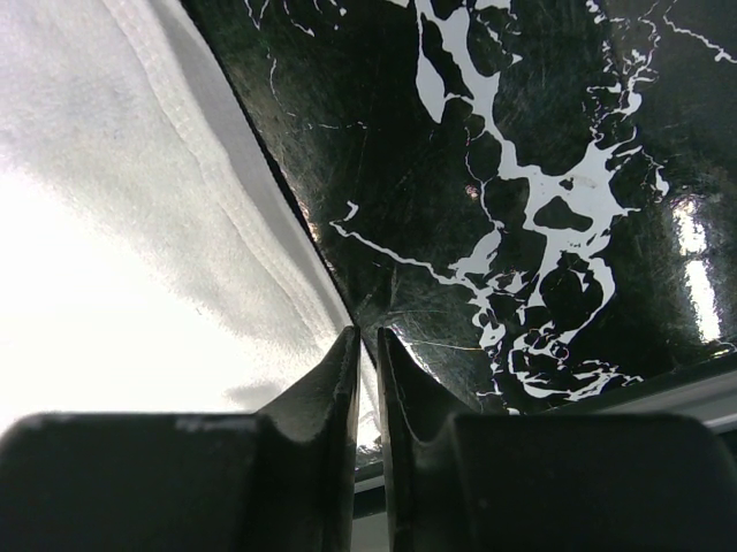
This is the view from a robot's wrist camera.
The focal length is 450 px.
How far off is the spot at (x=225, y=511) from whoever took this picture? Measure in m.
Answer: I'd estimate 0.033 metres.
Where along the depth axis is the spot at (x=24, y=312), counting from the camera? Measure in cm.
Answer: Roughly 15.5 centimetres.
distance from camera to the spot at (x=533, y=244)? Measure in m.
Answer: I'd say 0.139 metres.
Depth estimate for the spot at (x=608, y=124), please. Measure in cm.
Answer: 11.6 centimetres, roughly.
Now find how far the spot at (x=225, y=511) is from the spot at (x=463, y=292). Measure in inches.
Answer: Just about 4.9 inches.
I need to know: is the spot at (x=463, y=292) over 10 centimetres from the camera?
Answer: Yes
